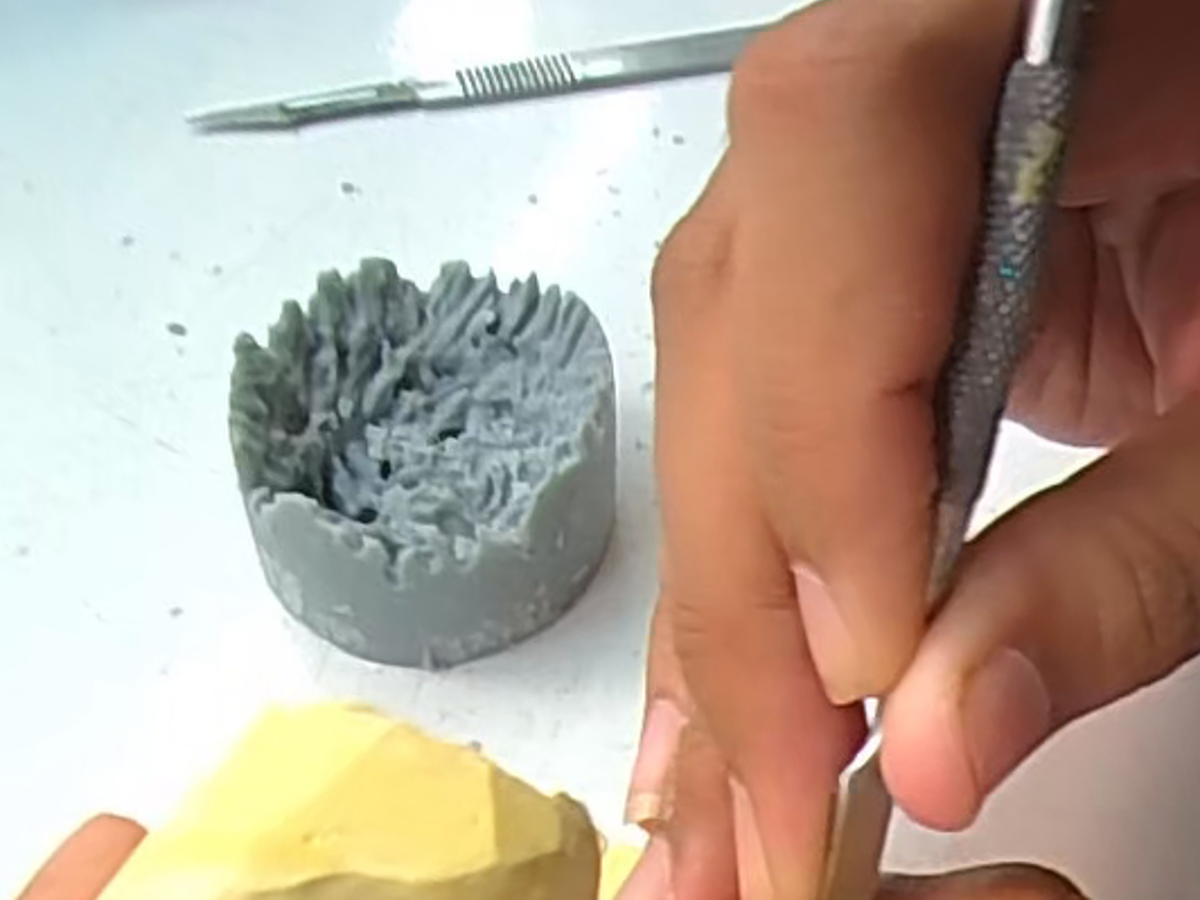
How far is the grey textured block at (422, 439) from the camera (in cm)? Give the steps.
Opposite edges: (445, 263), (445, 667)
Physical span ≈ 5.6 cm
Span in pixels = 667 - 263 = 404 px
Focal length ≈ 1350 px
Distance = focal length · physical span / span in pixels = 1350 · 5.6 / 404 = 18.7 cm
